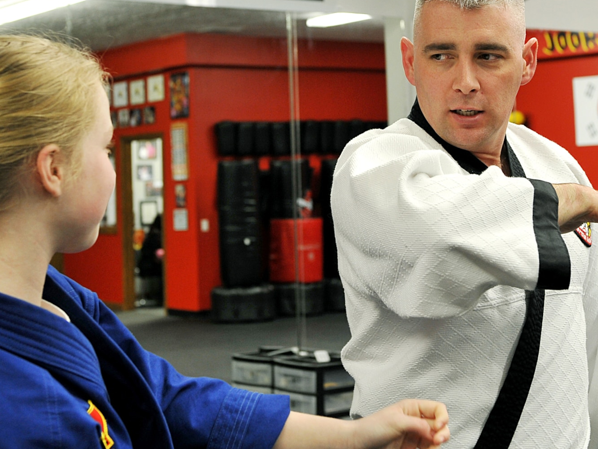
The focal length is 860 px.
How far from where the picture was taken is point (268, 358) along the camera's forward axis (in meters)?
4.00

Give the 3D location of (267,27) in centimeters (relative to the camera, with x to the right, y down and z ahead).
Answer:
(-18, -110, 484)

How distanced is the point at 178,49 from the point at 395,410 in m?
5.67

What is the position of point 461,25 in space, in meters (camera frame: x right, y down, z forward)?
(0.23, -0.29, 1.26)

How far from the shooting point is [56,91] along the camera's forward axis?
906 mm

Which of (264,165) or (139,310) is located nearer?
(139,310)

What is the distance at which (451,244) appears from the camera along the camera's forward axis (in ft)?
3.26

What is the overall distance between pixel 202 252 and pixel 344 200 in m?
7.29

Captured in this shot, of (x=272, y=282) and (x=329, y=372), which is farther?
(x=272, y=282)

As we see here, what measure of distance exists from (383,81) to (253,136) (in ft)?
8.92

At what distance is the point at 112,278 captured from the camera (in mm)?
6447

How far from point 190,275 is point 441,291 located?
23.9 feet

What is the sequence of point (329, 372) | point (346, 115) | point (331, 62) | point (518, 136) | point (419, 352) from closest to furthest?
point (419, 352)
point (518, 136)
point (329, 372)
point (331, 62)
point (346, 115)

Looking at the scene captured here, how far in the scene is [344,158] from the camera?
4.06 feet

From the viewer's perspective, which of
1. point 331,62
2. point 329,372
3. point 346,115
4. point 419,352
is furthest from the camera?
point 346,115

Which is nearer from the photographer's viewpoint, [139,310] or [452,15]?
[452,15]

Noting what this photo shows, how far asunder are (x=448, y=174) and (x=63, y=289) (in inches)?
19.1

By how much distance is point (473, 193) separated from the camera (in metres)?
1.02

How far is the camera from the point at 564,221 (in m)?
1.06

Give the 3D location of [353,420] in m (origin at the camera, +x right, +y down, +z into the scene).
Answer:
(0.07, 0.25, 1.11)

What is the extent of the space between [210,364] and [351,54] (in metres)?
2.15

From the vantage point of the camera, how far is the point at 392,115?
4256 mm

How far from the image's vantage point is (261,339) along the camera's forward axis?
591cm
